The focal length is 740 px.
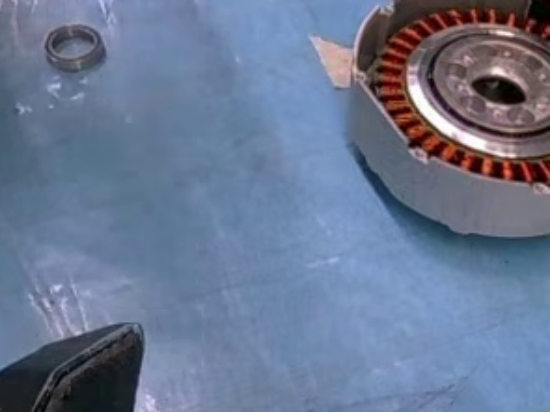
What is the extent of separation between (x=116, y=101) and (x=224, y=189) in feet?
0.17

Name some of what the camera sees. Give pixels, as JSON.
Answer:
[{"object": "small loose ring", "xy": [73, 45]}]

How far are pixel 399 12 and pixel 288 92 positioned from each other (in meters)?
0.05

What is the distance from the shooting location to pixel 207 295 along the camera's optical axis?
20.9 centimetres

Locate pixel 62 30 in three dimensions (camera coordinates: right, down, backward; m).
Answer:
(-0.076, -0.062, -0.273)

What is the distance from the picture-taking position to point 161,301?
207 millimetres

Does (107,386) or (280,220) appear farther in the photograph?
(280,220)

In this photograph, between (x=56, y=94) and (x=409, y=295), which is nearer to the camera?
(x=409, y=295)

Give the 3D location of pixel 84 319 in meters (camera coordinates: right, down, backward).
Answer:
(-0.052, 0.032, -0.202)

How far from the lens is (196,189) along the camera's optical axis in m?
0.23

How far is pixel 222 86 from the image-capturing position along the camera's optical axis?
0.863 feet

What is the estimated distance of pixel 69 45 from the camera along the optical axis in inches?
10.75

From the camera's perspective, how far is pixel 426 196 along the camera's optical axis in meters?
0.22

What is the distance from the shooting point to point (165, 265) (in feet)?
0.70

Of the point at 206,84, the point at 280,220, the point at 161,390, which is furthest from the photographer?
the point at 206,84

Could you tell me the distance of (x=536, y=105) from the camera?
22.6cm

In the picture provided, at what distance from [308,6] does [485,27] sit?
76 millimetres

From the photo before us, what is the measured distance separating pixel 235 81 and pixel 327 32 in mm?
43
